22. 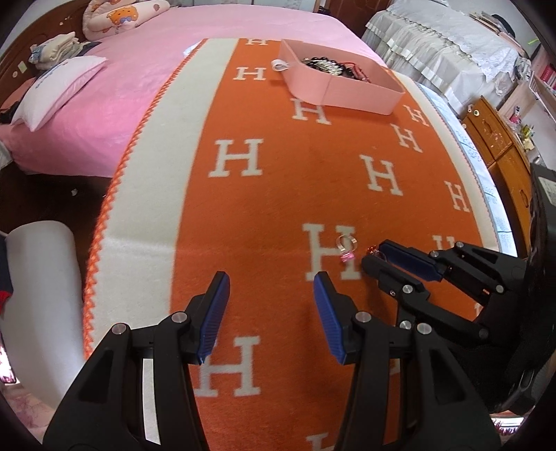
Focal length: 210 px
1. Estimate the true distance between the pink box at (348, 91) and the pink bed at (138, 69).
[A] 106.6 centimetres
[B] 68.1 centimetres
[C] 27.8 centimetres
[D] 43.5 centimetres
[B]
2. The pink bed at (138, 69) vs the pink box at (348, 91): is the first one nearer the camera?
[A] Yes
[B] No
[B]
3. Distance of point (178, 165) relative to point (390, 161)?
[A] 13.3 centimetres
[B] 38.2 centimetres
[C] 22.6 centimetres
[C]
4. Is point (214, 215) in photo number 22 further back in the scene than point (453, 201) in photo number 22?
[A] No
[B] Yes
[A]
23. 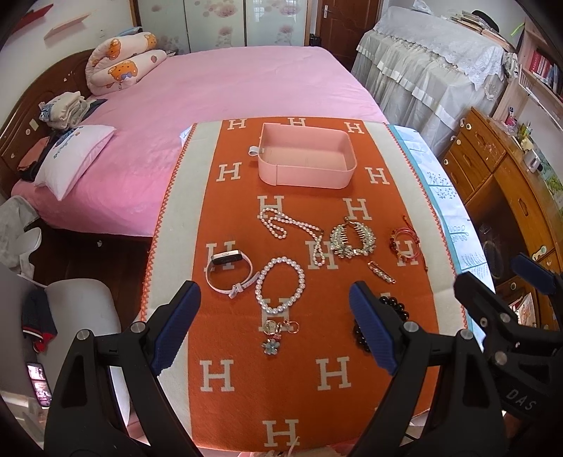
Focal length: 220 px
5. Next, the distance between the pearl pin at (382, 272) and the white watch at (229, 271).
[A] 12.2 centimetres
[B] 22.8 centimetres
[B]
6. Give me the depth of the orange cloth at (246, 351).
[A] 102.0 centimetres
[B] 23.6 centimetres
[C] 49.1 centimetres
[B]
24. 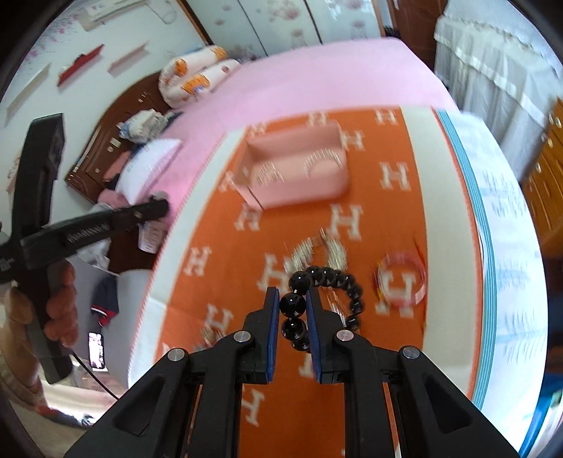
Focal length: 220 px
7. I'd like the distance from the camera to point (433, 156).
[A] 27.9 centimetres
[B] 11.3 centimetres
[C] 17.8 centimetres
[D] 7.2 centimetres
[A]
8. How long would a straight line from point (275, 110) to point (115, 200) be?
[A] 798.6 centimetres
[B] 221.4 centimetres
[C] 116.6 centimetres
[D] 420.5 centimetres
[C]
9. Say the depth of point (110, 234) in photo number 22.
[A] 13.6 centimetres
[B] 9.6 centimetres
[A]
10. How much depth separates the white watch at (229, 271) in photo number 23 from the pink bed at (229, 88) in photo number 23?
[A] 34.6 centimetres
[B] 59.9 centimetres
[B]
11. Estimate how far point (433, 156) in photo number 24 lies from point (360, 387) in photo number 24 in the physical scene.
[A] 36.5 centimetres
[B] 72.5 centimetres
[A]
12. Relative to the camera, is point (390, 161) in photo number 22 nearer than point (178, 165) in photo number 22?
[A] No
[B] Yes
[A]
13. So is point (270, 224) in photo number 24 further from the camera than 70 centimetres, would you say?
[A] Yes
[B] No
[B]
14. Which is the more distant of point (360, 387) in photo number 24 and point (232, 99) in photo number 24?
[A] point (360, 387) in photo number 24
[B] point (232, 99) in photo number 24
[B]
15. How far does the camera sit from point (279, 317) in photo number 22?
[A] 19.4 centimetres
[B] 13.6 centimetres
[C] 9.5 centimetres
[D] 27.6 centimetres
[B]
